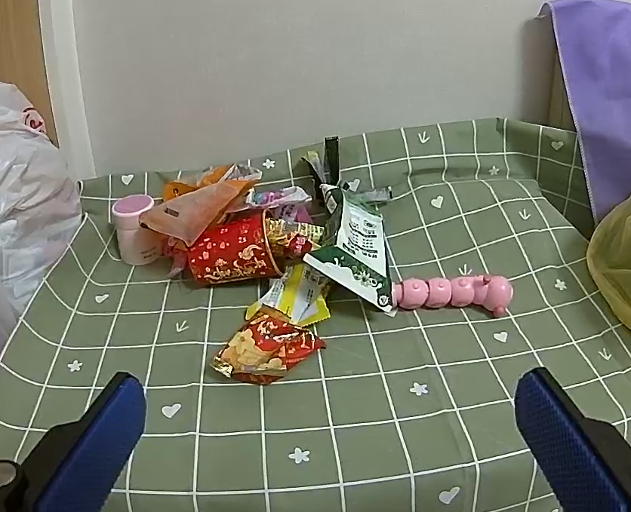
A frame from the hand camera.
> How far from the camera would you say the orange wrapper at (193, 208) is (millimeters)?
Roughly 408 mm.
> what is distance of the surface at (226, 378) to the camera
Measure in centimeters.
Its depth is about 35.7 cm.
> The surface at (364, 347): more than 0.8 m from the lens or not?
no
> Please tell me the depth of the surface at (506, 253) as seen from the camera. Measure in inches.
It's roughly 18.4 in from the lens.
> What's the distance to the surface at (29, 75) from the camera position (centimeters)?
Around 41.5 cm.
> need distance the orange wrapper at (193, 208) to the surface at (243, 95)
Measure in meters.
It comes to 0.187 m.
